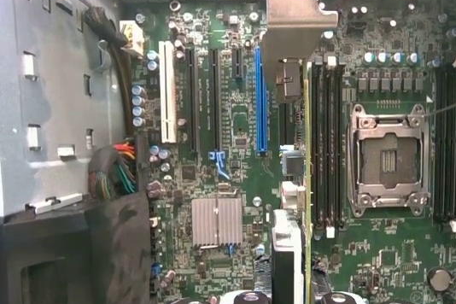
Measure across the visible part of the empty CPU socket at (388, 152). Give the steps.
Physical span ~ 8.3 cm
Opposite edges: (388, 115), (388, 207)
Apparent span = 207 - 115 = 92 px
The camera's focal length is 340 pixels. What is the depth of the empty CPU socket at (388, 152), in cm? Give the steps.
Distance from the camera = focal length * physical span / apparent span = 340 * 8.3 / 92 = 30.7 cm
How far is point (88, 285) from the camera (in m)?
0.19
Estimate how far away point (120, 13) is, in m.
0.29
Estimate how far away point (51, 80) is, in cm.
19.9
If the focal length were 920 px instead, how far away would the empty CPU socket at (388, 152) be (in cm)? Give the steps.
Distance from the camera = focal length * physical span / apparent span = 920 * 8.3 / 92 = 83.0 cm
